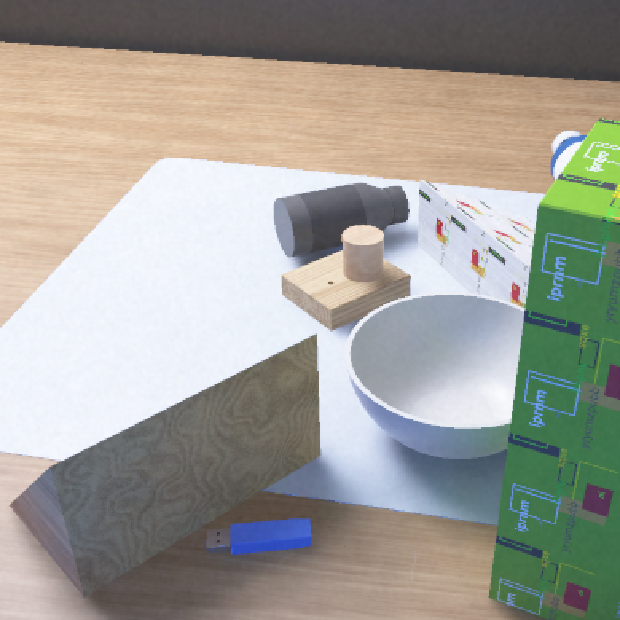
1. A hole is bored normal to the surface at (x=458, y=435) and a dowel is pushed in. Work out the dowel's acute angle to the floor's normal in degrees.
78
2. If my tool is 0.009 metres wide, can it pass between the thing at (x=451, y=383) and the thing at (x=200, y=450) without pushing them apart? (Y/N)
Y
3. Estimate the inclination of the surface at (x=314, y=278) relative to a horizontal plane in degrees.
0
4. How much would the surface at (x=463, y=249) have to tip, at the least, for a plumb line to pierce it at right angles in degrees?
90
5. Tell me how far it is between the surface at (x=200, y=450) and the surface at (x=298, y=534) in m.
0.066
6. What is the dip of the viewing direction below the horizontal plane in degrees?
34
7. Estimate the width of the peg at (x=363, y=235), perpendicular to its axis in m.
0.029
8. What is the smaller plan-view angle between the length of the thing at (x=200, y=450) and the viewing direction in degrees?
52
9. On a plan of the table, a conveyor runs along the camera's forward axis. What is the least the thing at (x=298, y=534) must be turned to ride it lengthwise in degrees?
87
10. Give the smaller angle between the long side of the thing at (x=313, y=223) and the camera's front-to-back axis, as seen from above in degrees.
70
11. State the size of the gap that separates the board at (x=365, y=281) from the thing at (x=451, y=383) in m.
0.063
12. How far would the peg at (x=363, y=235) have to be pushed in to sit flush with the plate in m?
0.030
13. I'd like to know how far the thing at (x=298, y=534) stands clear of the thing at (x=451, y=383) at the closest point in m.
0.063
